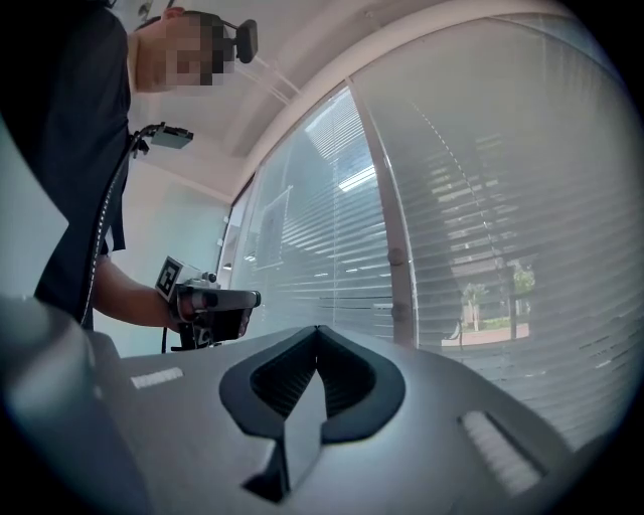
(1) Which is at less depth: the point at (431, 349) or the point at (243, 194)?
Solution: The point at (431, 349)
(2) From where this photo was taken, how far away is the point at (362, 246)?
Solution: Roughly 33.9 cm
(3) Which is the closer of the two, the point at (295, 156) or the point at (312, 310)?
Solution: The point at (312, 310)
(4) Tell me the distance from the viewpoint to the point at (282, 179).
Solution: Roughly 79.9 cm
(5) Compute the depth of the point at (428, 169) in camera coordinates.
Solution: Roughly 24.9 cm
(6) How far apart, point to point, are the point at (295, 156) and the point at (431, 349)?
Solution: Roughly 96.4 cm
(7) What's the 3D distance the point at (428, 169) to the point at (243, 194)?
Solution: Roughly 190.9 cm
(8) For the log: distance between the point at (312, 310) and the point at (362, 246)?
Solution: Roughly 21.8 cm
